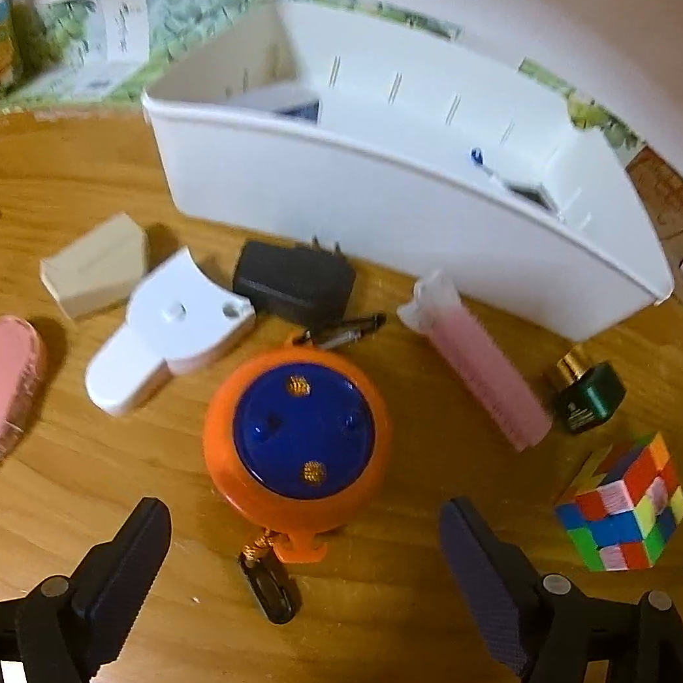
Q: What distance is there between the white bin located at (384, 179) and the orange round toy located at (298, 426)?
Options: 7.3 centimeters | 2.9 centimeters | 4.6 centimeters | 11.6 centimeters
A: 11.6 centimeters
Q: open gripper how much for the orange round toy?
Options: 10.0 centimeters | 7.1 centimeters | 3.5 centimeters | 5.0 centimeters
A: 7.1 centimeters
